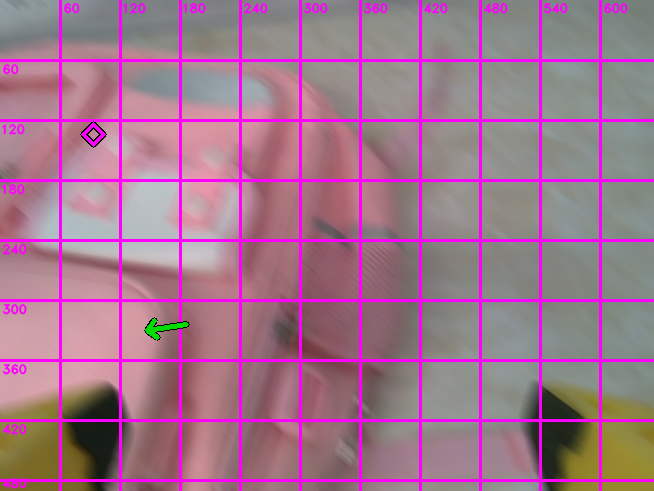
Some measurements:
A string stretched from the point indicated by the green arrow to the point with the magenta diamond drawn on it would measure 16 centimeters.
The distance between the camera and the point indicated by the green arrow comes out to 18 centimeters.
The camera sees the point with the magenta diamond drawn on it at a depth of 26 centimeters.
